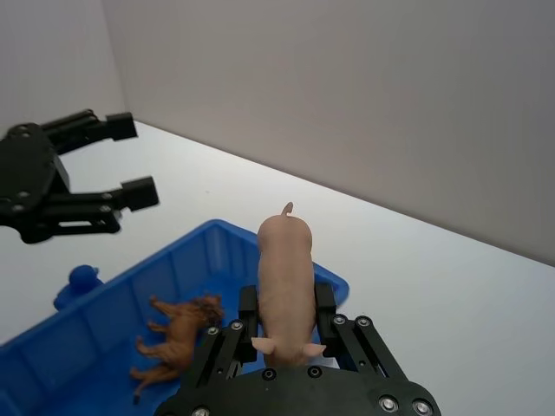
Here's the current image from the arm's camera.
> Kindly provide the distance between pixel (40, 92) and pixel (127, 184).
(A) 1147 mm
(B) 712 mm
B
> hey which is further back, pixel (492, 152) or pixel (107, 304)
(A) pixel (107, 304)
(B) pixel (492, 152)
B
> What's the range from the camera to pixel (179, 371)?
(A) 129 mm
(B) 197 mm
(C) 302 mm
C
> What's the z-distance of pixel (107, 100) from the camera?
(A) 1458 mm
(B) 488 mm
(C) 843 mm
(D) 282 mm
C
